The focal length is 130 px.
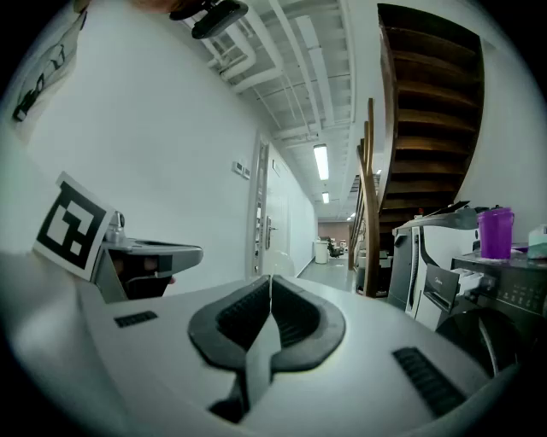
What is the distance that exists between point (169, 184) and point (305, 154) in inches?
96.10

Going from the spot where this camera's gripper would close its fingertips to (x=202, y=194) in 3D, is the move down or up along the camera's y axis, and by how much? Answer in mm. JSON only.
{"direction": "up", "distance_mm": 173}

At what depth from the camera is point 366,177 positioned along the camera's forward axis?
61.94 inches

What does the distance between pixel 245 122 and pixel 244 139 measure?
0.215 metres

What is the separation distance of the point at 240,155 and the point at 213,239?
0.737 meters

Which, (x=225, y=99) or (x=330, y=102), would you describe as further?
(x=330, y=102)

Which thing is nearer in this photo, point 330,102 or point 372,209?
point 330,102

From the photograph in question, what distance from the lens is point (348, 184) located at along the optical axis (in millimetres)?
3068

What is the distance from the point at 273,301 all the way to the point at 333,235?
14.265 ft

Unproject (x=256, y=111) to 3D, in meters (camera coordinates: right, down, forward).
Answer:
(-0.188, -1.218, 1.297)

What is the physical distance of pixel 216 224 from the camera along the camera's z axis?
0.828 m

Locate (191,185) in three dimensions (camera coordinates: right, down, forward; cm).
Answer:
(-47.0, -16.2, 67.1)

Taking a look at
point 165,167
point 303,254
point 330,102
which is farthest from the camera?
point 303,254

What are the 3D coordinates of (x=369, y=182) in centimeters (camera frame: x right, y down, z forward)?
(136.5, -44.0, 154.2)

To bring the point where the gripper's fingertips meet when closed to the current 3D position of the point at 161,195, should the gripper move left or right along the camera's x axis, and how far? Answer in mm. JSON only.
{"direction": "left", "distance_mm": 537}

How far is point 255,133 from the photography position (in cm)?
126.7

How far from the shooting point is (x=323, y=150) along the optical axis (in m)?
1.775

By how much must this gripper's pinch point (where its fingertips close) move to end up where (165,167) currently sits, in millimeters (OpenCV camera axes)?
(-539, -286, 419)

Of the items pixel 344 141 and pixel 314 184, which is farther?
pixel 314 184

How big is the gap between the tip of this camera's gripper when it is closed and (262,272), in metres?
1.167

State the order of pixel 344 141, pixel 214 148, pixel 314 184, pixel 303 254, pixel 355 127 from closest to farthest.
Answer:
pixel 214 148
pixel 355 127
pixel 344 141
pixel 303 254
pixel 314 184

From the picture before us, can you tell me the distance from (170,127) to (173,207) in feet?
1.471

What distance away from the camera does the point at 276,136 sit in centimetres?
167.2

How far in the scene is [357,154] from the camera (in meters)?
1.719

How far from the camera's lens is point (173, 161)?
56.5 cm

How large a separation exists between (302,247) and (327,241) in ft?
5.219

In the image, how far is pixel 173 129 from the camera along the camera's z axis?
532mm
